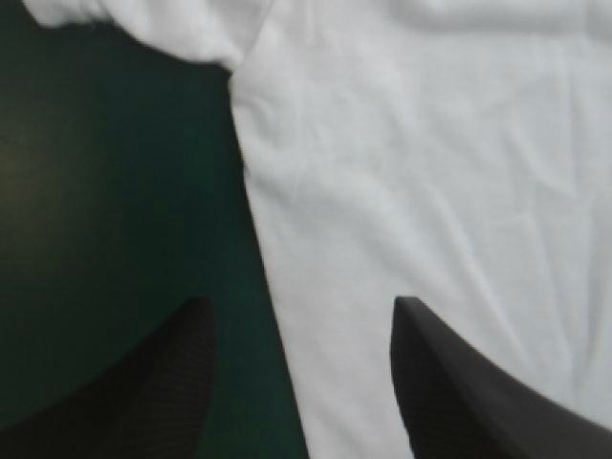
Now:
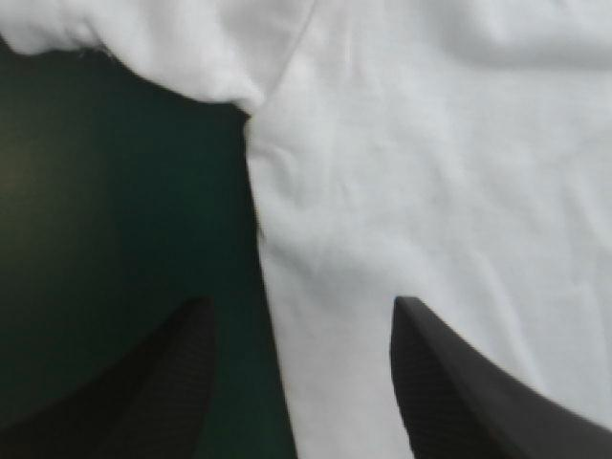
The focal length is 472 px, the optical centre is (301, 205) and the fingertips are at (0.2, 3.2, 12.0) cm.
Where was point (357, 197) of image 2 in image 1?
[325, 140]
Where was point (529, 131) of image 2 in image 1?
[468, 84]
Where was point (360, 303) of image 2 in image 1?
[333, 228]
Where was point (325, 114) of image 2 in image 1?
[294, 70]
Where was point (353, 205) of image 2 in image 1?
[323, 146]
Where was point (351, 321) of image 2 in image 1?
[326, 243]
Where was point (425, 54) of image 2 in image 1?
[376, 21]
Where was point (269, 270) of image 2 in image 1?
[254, 200]
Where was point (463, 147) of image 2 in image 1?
[413, 98]
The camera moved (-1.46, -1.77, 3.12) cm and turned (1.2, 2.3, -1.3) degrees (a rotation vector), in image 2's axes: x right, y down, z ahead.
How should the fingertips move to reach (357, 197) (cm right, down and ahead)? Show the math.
Match in image 1: (325, 140)
Lens distortion: small
With the camera's turn undone = (325, 140) rotated by (-1.2, -2.3, 1.3) degrees = (307, 150)
Disparity in x = 307 - 357 = -50 px
Pixels from centre = 307 - 301 = 6 px
Depth = (focal length × move right - pixels from centre × move ahead) / disparity = (472 × (-1.46) - 6 × 3.12) / (-50) = (-689.12 - 18.72) / (-50) = -707.84 / (-50) = 14.2 cm
Right of the camera = (x - centre x) × depth / focal length = (357 - 301) × 14.2 / 472 = 1.7 cm
Down from the camera = (y - centre y) × depth / focal length = (197 - 205) × 14.2 / 472 = -0.2 cm
Offset = (right, down, depth) - fingertips = (1.7, -0.2, 14.2) - (0.2, 3.2, 12.0) = (1.5, -3.4, 2.2) cm
Between the fingers? no
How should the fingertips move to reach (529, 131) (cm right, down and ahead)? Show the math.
Match in image 1: (468, 84)
Lens distortion: small
With the camera's turn undone = (468, 84) rotated by (-1.2, -2.3, 1.3) degrees = (449, 100)
Disparity in x = 449 - 529 = -80 px
Pixels from centre = 449 - 301 = 148 px
Depth = (focal length × move right - pixels from centre × move ahead) / disparity = (472 × (-1.46) - 148 × 3.12) / (-80) = (-689.12 - 461.76) / (-80) = -1150.88 / (-80) = 14.4 cm
Right of the camera = (x - centre x) × depth / focal length = (529 - 301) × 14.4 / 472 = 7.0 cm
Down from the camera = (y - centre y) × depth / focal length = (131 - 205) × 14.4 / 472 = -2.3 cm
Offset = (right, down, depth) - fingertips = (7.0, -2.3, 14.4) - (0.2, 3.2, 12.0) = (6.8, -5.5, 2.4) cm
Between the fingers? no
